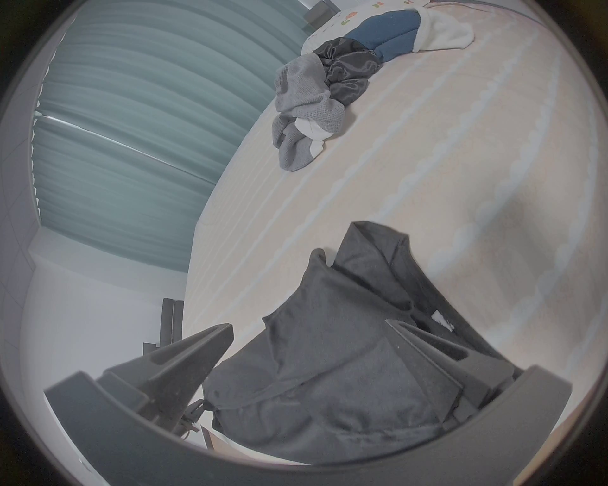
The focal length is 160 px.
Query: From this vantage point, how far off is the surface at (366, 145)?
A: 9.8 cm
B: 20.1 cm
C: 41.2 cm
D: 84.6 cm
Result: B: 20.1 cm
Query: From this vantage point, how far off is the surface at (438, 312)?
A: 3.9 cm
B: 10.1 cm
C: 2.4 cm
D: 6.2 cm
Result: B: 10.1 cm
Query: From this vantage point, how far off is the surface at (223, 198)?
A: 111.8 cm
B: 74.6 cm
C: 167.5 cm
D: 49.8 cm
Result: B: 74.6 cm
Query: From this vantage point, how far off is the surface at (351, 97)?
A: 24.1 cm
B: 39.5 cm
Result: A: 24.1 cm
Query: From this vantage point, how far off is the surface at (442, 277)?
A: 5.0 cm
B: 2.3 cm
C: 10.9 cm
Result: C: 10.9 cm
Query: From this vantage point, how far off is the surface at (264, 282)?
A: 28.3 cm
B: 41.7 cm
Result: A: 28.3 cm
Query: What's the distance from my viewpoint to the surface at (247, 215)?
A: 42.6 cm
B: 21.0 cm
C: 10.3 cm
D: 5.1 cm
Result: A: 42.6 cm
Query: Give me the direct distance from the surface at (223, 198) to the surface at (247, 215).
A: 20.5 cm
B: 42.8 cm
Result: B: 42.8 cm
